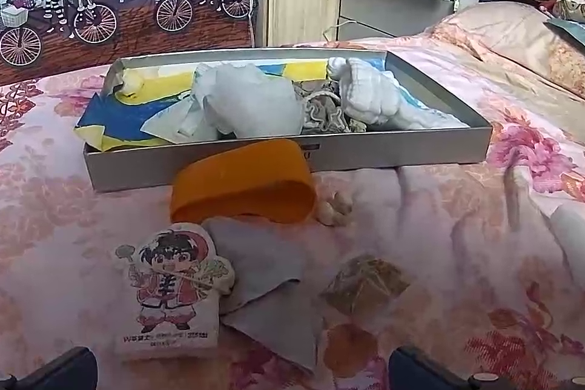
Estimate depth: the printed cartoon pouch at <178, 279>. (Unit: mm) No need to be exact. Format: JSON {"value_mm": 254}
From this photo, how wide is the printed cartoon pouch at <178, 279> (mm)? No need to be exact. Format: JSON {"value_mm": 58}
Could you estimate how far the grey cloth at <269, 306> is from the camera (mm)? No need to be exact. Format: JSON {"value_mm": 243}
